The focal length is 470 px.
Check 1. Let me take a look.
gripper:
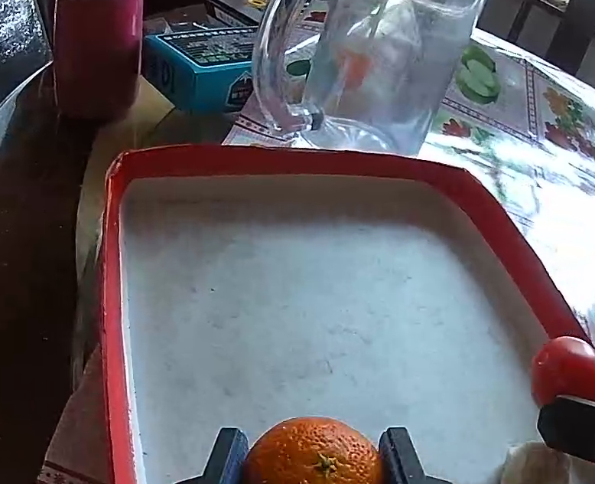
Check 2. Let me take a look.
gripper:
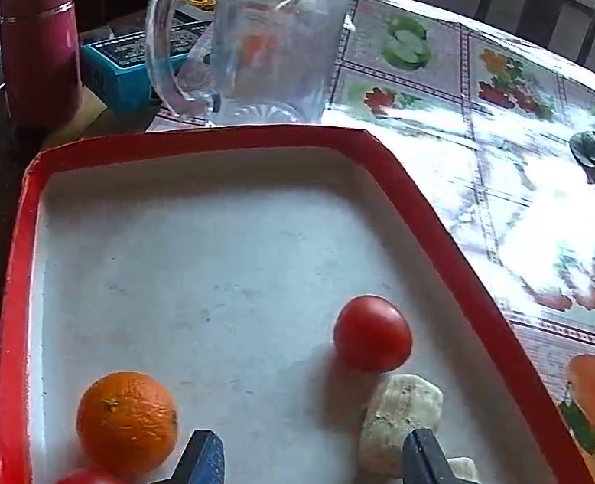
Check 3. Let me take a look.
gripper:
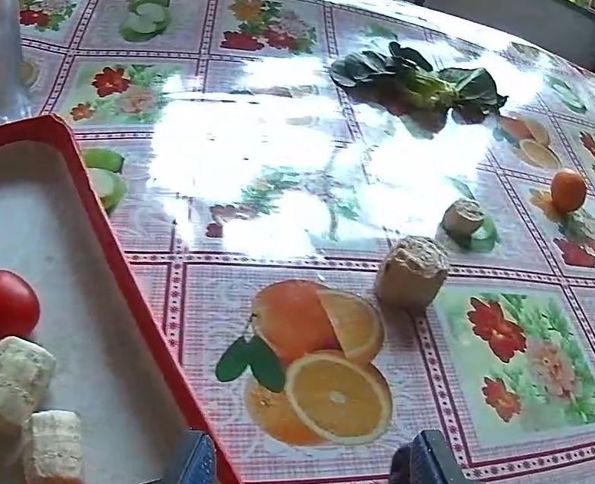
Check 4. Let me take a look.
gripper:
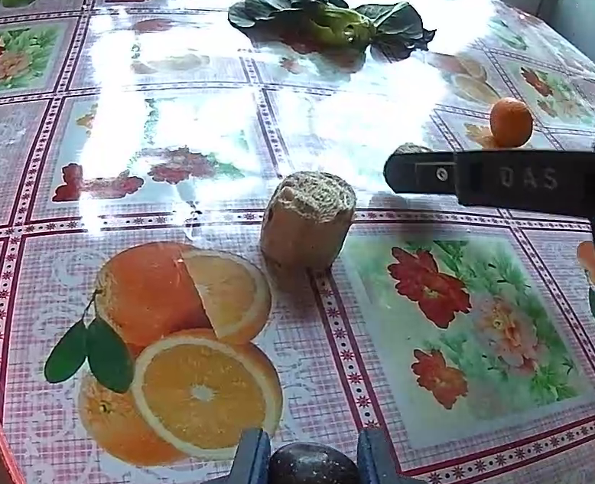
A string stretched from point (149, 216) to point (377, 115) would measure 17 centimetres.
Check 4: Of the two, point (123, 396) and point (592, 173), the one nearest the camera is point (592, 173).
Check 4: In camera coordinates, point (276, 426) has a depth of 14 centimetres.
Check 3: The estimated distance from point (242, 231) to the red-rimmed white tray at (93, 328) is 10 centimetres.
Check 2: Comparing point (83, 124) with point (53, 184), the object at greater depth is point (83, 124).
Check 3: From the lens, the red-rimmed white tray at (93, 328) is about 20 centimetres away.
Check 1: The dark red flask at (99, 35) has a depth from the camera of 30 centimetres.
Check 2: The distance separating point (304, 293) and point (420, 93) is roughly 26 centimetres.
